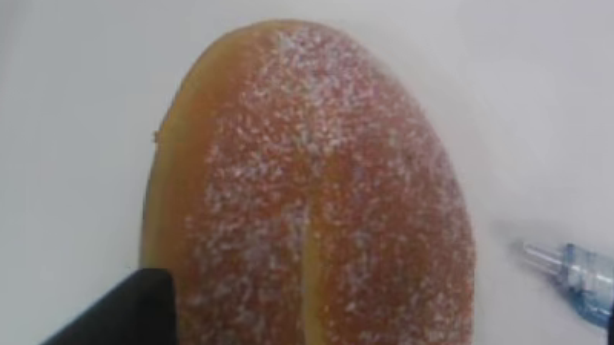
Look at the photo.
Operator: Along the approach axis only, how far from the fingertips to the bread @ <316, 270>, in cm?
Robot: 0.8
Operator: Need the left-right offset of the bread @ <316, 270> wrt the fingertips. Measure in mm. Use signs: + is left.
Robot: 12
